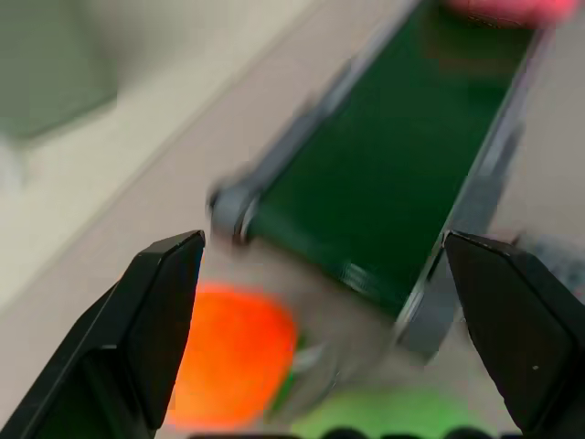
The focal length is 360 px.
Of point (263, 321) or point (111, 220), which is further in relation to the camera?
point (111, 220)

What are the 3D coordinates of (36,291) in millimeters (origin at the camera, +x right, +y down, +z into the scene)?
(-147, 41, 205)

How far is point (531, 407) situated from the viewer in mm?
67

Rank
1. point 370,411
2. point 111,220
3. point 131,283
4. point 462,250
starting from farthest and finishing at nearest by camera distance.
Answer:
1. point 111,220
2. point 370,411
3. point 462,250
4. point 131,283

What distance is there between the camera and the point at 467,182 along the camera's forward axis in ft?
0.521

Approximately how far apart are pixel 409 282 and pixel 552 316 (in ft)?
0.244

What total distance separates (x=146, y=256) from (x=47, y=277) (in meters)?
0.176

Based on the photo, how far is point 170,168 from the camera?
24.5 centimetres

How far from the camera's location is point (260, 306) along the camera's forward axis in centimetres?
16.2

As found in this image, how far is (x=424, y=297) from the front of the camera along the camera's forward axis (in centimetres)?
13.3

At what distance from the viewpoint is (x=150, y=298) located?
67 mm

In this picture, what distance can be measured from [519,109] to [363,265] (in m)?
0.119

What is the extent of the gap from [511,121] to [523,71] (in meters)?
0.037

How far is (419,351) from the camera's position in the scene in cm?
13.0

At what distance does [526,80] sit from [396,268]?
13.3cm

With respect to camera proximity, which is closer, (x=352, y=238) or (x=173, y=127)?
(x=352, y=238)

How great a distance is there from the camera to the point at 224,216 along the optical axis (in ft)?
0.519

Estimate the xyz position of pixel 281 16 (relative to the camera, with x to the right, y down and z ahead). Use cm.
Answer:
(-0.9, -18.6, 32.8)

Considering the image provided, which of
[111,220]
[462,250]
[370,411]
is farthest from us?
[111,220]

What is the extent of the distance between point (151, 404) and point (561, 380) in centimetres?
7.3

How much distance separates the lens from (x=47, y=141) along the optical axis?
0.866ft

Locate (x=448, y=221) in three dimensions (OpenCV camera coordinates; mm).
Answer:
(65, 1, 149)

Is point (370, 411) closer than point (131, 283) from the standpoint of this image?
No
